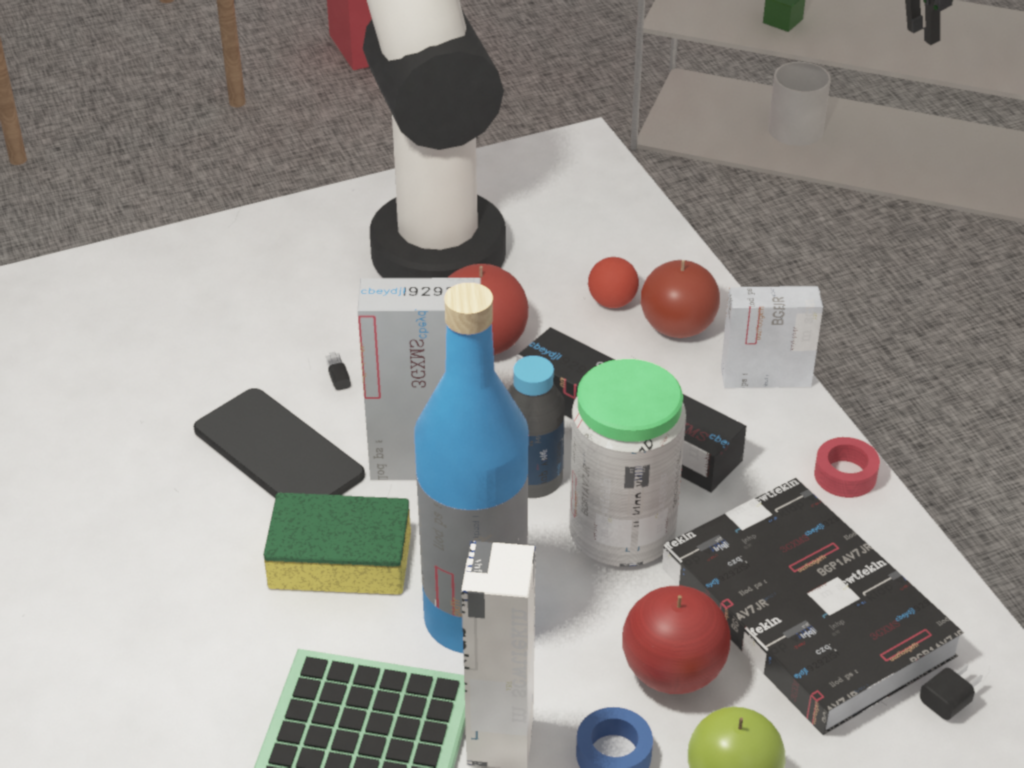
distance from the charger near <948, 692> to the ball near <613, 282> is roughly 1.6 ft
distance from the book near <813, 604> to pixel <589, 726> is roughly 0.6 ft
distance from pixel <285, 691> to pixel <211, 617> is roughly 0.3 ft
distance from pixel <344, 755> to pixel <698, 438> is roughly 1.3 ft
